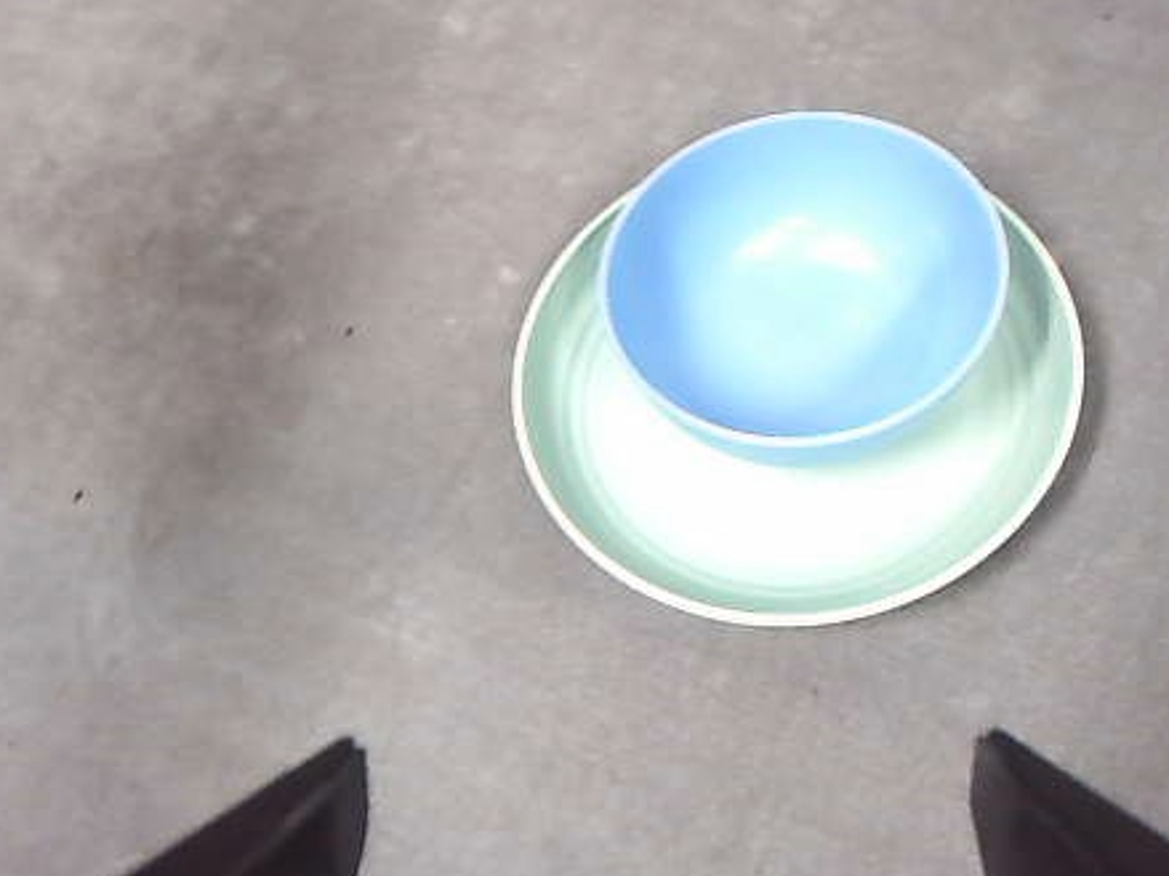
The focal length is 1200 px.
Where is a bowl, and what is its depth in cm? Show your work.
Position in the image: (802, 272)
Edges: (672, 410), (936, 147)
Size in pixels = sqrt((936 - 672)^2 + (410 - 147)^2) = 373 px
True size ≈ 13.2 cm
Distance from the camera = focal length * true size / size in pixels = 1200 * 13.2 / 373 = 42.5 cm
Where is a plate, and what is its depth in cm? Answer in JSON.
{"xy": [781, 517], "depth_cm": 42.5}
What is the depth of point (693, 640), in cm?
41.3
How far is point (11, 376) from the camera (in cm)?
50.5
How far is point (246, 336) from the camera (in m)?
0.50
